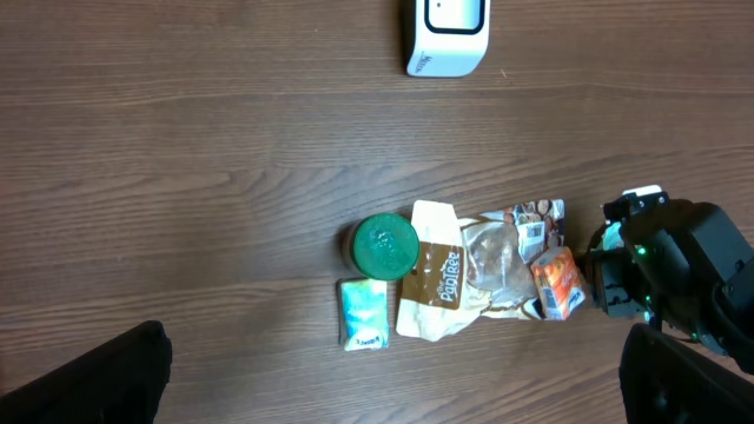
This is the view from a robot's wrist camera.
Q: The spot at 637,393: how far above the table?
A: 0.372 metres
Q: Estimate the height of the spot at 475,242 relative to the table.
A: 0.024 metres
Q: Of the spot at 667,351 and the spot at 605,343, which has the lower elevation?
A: the spot at 605,343
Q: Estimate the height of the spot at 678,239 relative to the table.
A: 0.210 metres
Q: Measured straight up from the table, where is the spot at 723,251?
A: 0.226 metres
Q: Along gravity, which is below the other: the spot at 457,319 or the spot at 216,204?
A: the spot at 216,204
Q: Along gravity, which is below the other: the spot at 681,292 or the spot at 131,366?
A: the spot at 681,292
